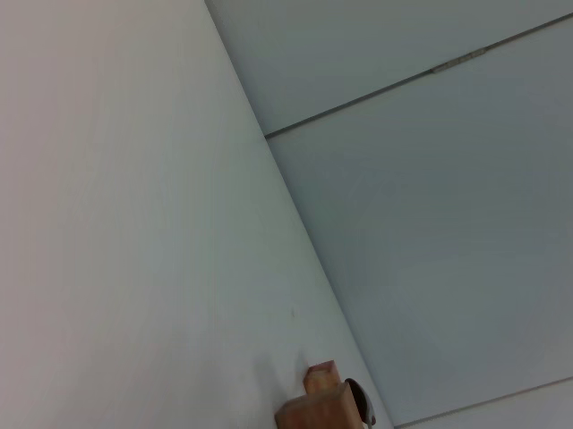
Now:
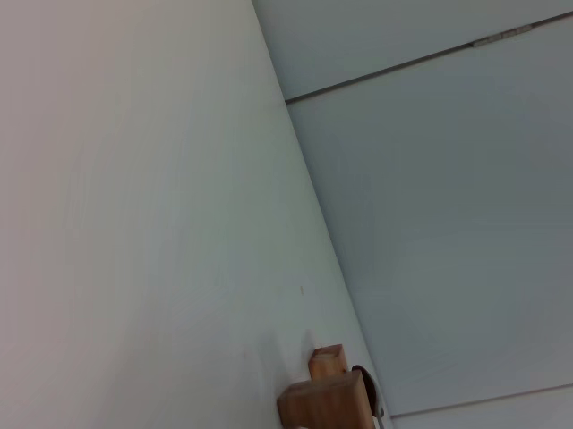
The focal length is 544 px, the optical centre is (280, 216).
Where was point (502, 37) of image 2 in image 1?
[460, 61]
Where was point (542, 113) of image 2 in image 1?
[504, 127]
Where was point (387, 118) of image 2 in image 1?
[361, 144]
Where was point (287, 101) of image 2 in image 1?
[267, 136]
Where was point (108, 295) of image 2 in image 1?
[123, 336]
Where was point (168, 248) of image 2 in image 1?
[168, 291]
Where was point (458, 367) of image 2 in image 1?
[454, 373]
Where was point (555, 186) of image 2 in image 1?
[525, 193]
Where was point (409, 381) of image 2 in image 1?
[409, 391]
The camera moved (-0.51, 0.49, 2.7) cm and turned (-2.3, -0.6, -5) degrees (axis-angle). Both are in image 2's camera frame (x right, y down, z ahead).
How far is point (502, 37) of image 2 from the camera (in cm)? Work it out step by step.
In image 1: (460, 61)
Lens distortion: small
Corrected for the turn = (460, 61) rotated by (2.3, 0.6, 5) degrees = (483, 53)
Disparity in x = 483 - 502 = -19 px
Pixels from centre = 483 - 280 = 203 px
Depth = (focal length * move right - pixels from centre * move ahead) / disparity = (544 * (-0.51) - 203 * 2.7) / (-19) = (-277.44 - 548.1) / (-19) = -825.54 / (-19) = 43.4 cm
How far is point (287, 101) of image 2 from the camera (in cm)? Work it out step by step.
In image 1: (267, 136)
Lens distortion: small
Corrected for the turn = (267, 136) rotated by (2.3, 0.6, 5) degrees = (281, 113)
Disparity in y = 113 - 101 = 12 px
Pixels from centre = 113 - 216 = -103 px
Depth = (focal length * move down - pixels from centre * move ahead) / disparity = (544 * 0.49 - (-103) * 2.7) / 12 = (266.56 - (-278.1)) / 12 = 544.66 / 12 = 45.4 cm
